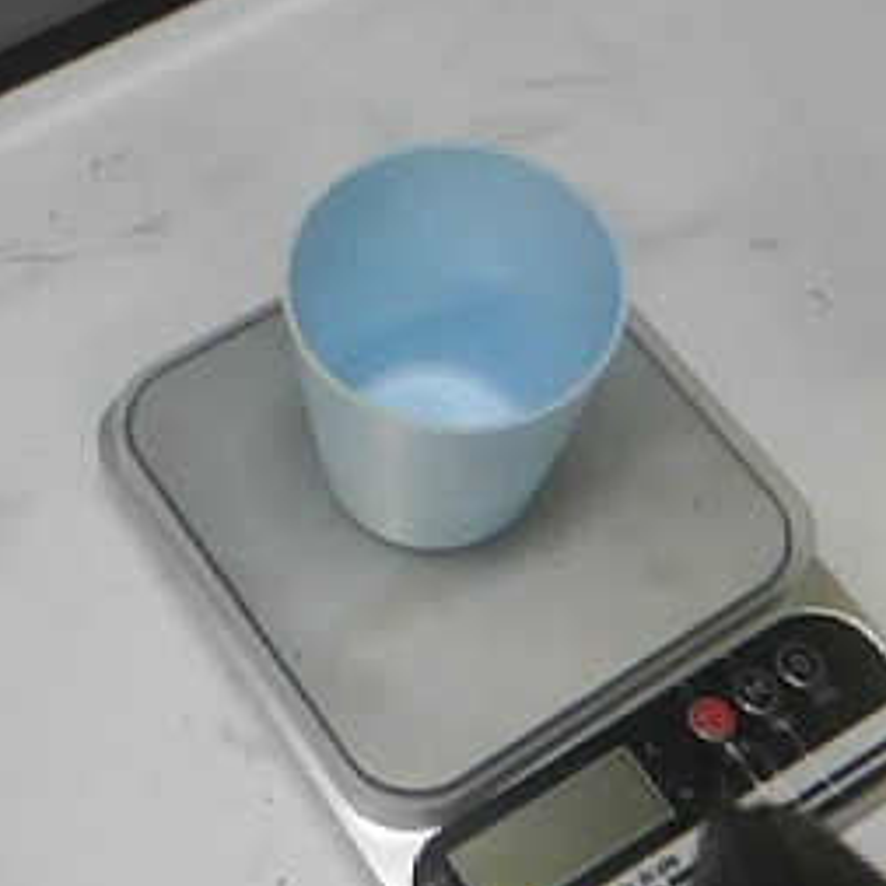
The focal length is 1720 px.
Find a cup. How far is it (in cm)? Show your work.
Position in the image: (453, 278)
Edges: (347, 507), (521, 160)
Size in pixels = sqrt((521 - 347)^2 + (507 - 160)^2) = 388 px
Actual size ≈ 9.2 cm
Depth = focal length * actual size / size in pixels = 1720 * 9.2 / 388 = 40.8 cm
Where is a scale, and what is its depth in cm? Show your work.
Position in the image: (523, 709)
Edges: (286, 734), (745, 439)
Size in pixels = sqrt((745 - 286)^2 + (734 - 439)^2) = 546 px
Actual size ≈ 14.4 cm
Depth = focal length * actual size / size in pixels = 1720 * 14.4 / 546 = 45.4 cm
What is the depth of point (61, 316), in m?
0.505
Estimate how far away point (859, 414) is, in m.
0.501
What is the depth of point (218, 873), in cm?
43.2
